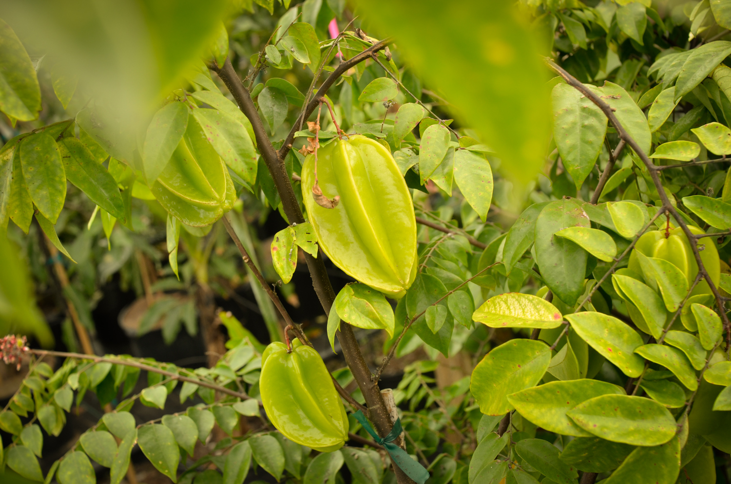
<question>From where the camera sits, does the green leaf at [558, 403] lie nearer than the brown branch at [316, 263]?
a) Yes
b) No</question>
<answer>a</answer>
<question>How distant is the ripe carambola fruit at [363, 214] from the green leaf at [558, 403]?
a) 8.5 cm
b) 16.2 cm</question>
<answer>b</answer>
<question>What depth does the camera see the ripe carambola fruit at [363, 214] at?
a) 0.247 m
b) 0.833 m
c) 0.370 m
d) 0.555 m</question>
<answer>c</answer>
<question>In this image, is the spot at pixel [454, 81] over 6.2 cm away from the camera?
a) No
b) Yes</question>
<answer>b</answer>
